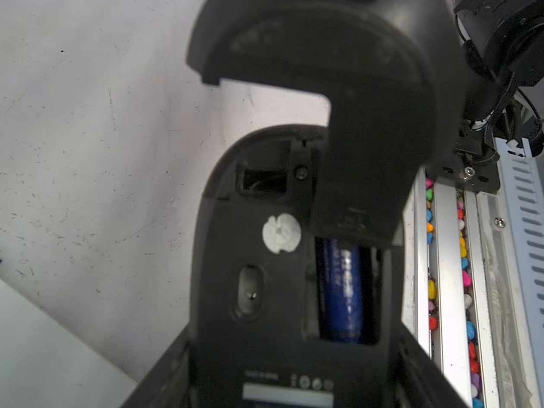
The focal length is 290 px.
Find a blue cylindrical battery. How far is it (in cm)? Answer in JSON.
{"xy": [339, 261], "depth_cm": 7.6}
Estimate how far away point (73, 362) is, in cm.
17.6
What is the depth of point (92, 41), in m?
0.328
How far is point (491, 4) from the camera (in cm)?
22.0
